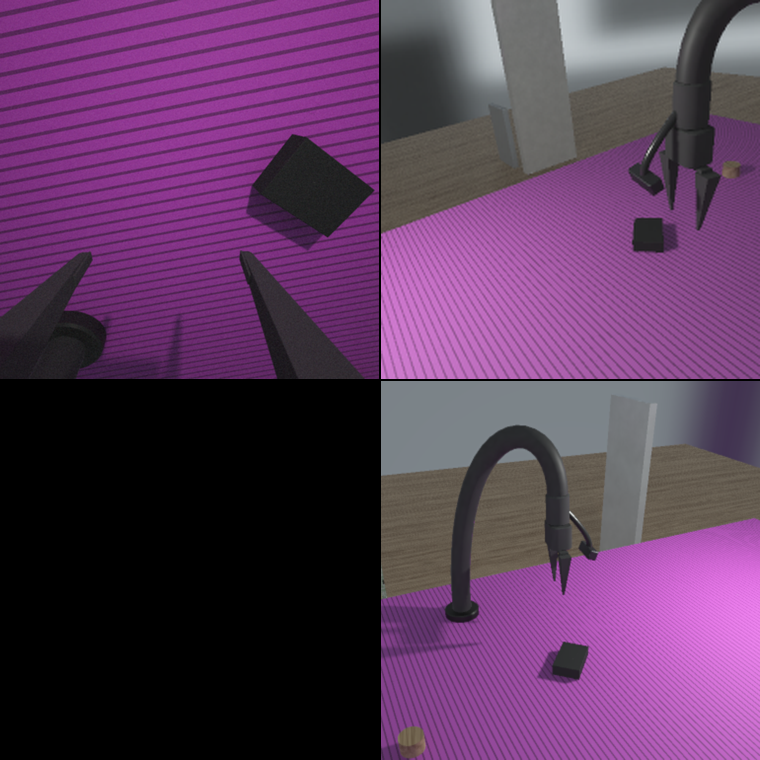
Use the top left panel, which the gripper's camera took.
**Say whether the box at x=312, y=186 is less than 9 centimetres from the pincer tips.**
No

